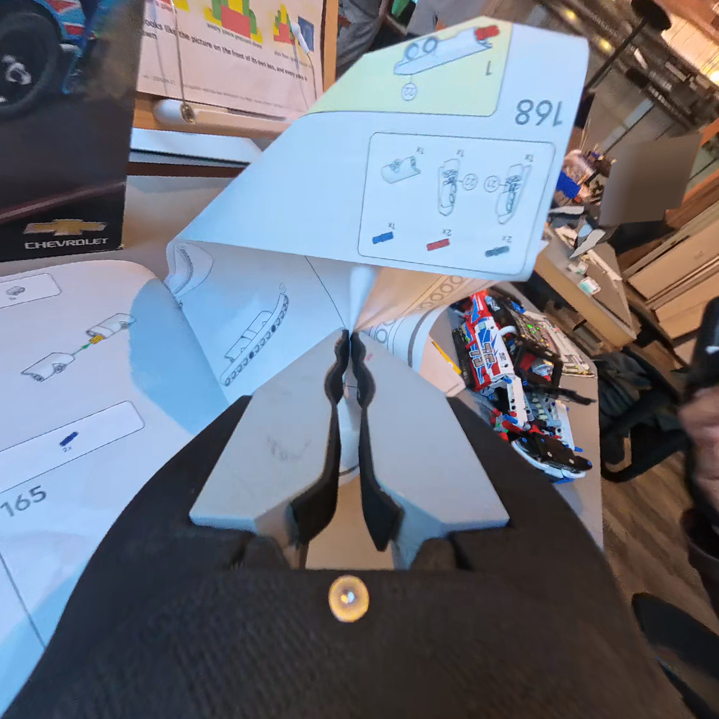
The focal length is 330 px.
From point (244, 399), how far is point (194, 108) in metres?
0.302

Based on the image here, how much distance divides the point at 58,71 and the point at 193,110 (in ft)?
0.442

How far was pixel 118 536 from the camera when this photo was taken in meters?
0.060

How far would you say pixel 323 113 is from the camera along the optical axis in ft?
0.386

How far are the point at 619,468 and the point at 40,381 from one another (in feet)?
4.907

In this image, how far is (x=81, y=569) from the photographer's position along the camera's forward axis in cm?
12.5

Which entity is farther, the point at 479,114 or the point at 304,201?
the point at 304,201

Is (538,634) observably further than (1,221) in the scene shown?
No

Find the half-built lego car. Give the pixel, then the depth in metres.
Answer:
(514, 381), 0.368 metres

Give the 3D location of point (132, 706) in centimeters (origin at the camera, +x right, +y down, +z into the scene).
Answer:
(-2.7, 4.2, 3.9)

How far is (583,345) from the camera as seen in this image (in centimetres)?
82.5

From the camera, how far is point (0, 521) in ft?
0.397

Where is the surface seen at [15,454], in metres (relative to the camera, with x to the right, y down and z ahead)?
(-0.140, 0.038, 0.132)

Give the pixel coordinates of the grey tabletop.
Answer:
(579, 437)

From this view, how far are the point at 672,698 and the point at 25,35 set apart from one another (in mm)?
278

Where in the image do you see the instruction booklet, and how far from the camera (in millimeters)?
(61, 398), 149 millimeters

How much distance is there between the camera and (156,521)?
6.2 centimetres

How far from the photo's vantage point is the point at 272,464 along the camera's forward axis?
0.245 ft

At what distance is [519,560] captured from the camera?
58 mm

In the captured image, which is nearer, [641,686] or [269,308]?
[641,686]
